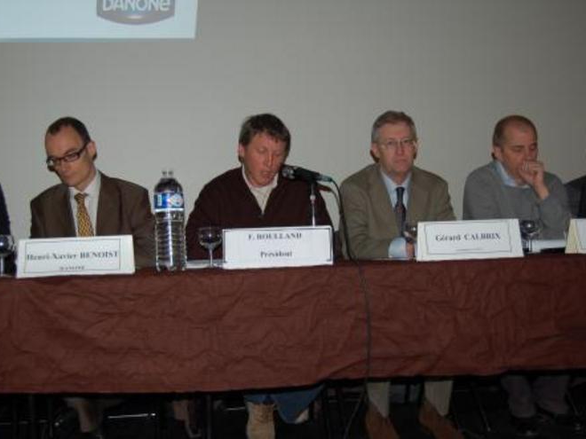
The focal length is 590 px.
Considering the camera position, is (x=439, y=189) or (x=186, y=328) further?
(x=439, y=189)

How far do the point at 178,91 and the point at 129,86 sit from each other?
293mm

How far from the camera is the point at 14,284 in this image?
1.69 m

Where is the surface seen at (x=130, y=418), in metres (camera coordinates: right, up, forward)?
(-0.91, -1.12, 3.29)

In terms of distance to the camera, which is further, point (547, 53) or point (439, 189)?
point (547, 53)

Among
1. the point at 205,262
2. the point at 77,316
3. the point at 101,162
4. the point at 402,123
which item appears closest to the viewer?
the point at 77,316

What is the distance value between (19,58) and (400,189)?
93.0 inches

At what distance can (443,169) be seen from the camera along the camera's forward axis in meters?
3.88

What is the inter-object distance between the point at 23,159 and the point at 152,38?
1.05m

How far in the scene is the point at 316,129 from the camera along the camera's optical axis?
12.2ft

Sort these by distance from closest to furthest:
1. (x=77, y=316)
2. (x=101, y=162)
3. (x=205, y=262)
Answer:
(x=77, y=316) < (x=205, y=262) < (x=101, y=162)

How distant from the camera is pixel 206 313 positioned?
5.66ft

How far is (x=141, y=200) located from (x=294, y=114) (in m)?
1.23

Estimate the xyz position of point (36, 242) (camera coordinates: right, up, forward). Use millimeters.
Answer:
(-797, -72, 1820)

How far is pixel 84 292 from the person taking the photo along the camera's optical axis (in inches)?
67.4

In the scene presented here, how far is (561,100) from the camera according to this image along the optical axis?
3962mm

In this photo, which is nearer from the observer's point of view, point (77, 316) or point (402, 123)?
point (77, 316)

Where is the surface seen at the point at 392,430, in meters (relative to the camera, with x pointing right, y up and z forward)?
(0.41, -0.87, 2.44)

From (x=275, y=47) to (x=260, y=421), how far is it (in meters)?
2.26

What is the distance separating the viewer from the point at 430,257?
1.91 meters

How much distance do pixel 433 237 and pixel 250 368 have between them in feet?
2.36

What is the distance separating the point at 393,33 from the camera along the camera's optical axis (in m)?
3.79

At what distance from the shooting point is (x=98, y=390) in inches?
67.2
